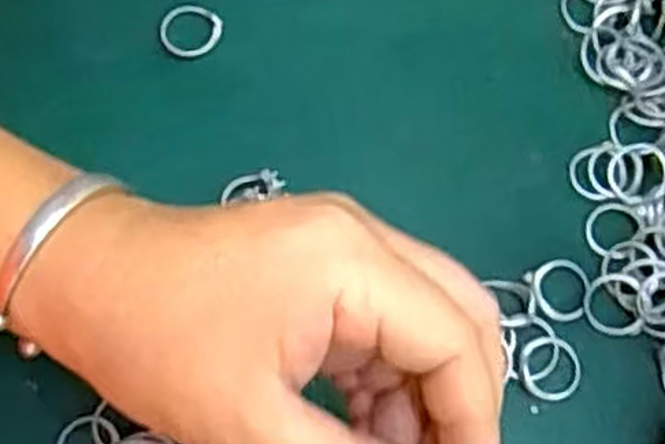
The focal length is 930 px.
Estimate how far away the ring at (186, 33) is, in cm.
35.1
